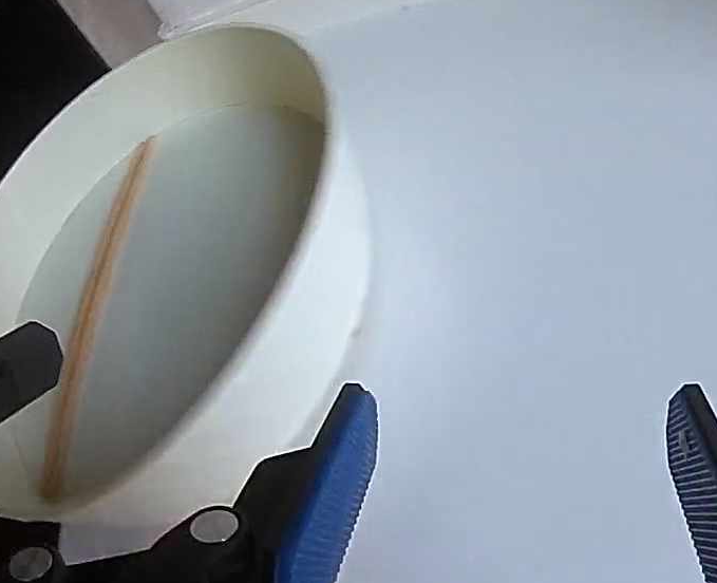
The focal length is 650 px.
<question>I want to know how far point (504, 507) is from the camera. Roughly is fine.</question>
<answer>24 cm</answer>
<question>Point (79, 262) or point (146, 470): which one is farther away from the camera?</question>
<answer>point (79, 262)</answer>
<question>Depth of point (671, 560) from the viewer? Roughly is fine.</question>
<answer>20 cm</answer>
